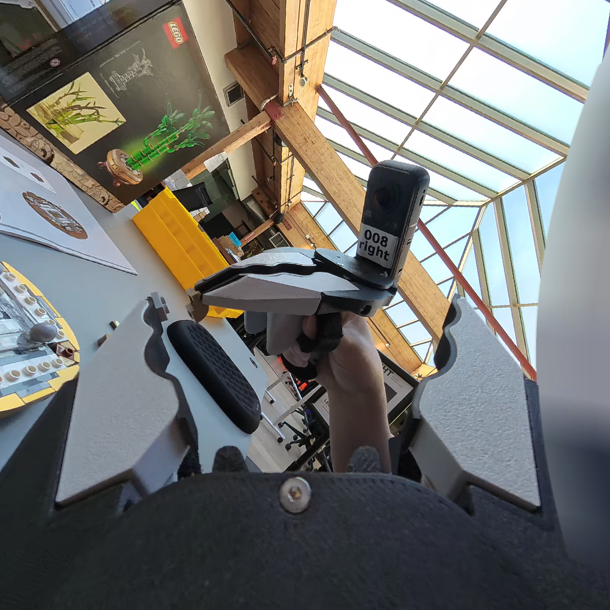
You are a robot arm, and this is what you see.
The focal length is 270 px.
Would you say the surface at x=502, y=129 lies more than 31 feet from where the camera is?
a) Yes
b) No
b
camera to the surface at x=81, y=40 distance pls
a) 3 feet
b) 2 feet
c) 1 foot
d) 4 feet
c
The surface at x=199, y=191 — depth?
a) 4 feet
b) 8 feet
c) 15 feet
b
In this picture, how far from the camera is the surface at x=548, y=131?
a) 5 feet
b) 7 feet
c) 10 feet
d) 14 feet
d
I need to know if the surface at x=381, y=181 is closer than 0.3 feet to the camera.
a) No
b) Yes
a
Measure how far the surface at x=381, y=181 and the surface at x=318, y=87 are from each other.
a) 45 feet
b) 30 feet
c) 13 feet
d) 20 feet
d
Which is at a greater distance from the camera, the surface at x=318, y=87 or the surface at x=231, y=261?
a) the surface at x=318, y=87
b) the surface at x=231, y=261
a
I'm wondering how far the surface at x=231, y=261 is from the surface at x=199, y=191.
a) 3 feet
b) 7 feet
a
